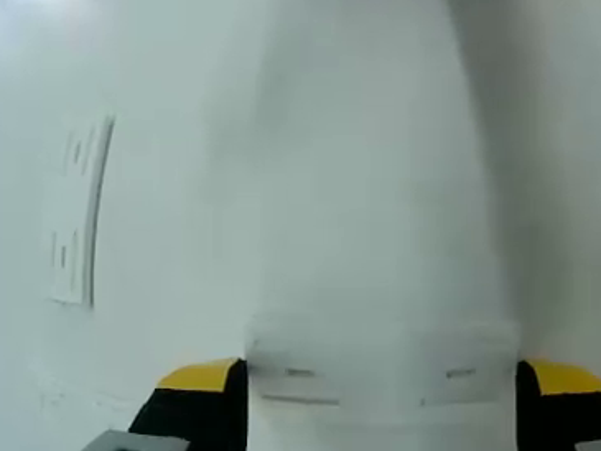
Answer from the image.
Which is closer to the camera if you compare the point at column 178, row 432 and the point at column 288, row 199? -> the point at column 178, row 432
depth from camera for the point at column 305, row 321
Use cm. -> 13.5 centimetres
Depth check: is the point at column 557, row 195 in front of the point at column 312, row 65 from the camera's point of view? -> yes
